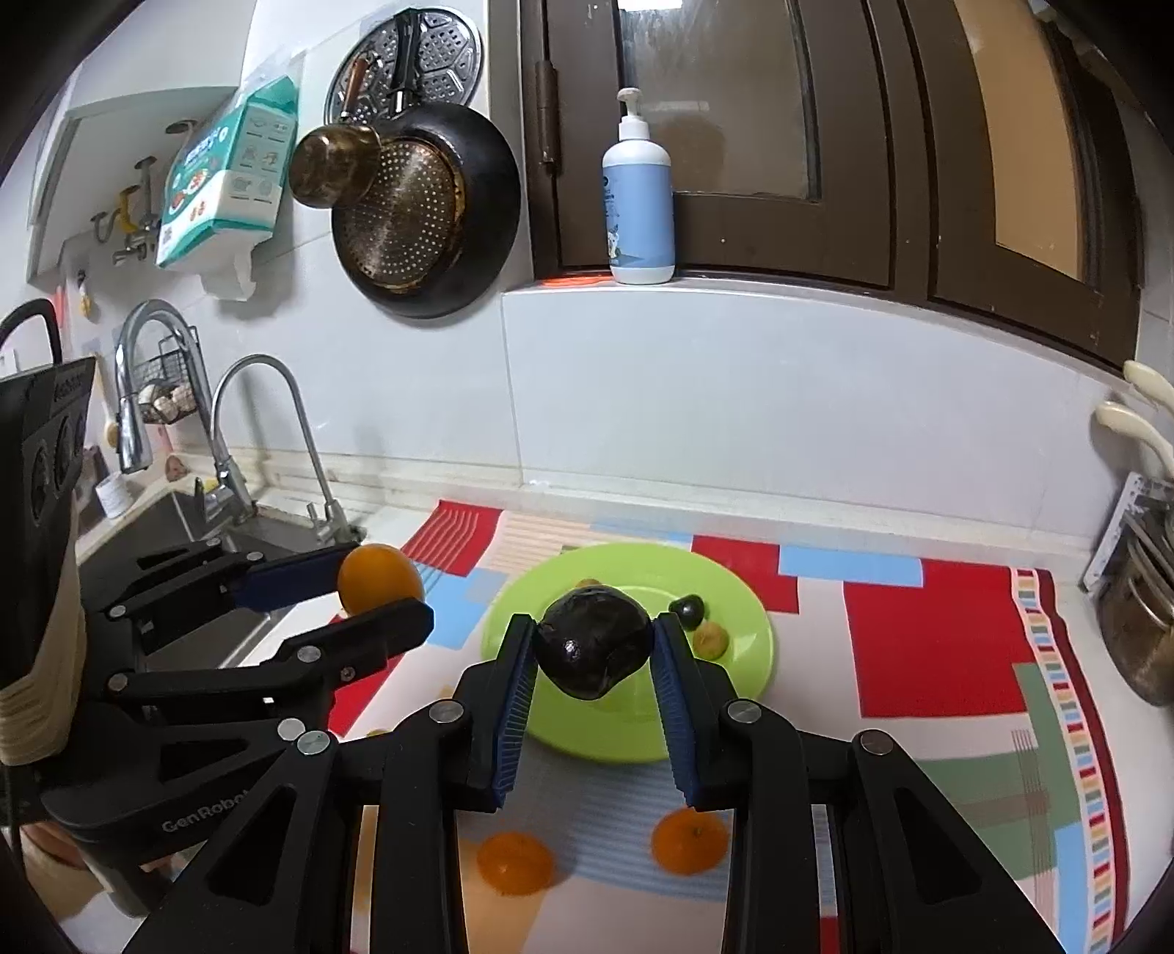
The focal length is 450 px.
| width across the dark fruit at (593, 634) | 3.0 centimetres |
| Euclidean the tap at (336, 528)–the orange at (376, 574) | 42.4 centimetres |
